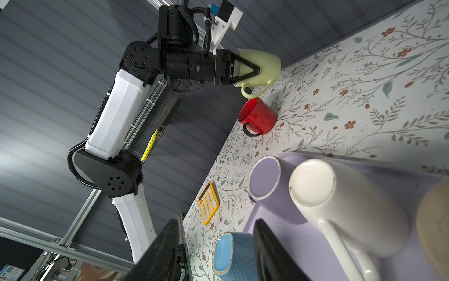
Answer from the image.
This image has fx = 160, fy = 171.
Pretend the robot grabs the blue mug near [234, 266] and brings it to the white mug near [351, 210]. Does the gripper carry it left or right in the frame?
Right.
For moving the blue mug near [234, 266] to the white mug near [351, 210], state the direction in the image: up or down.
Up.
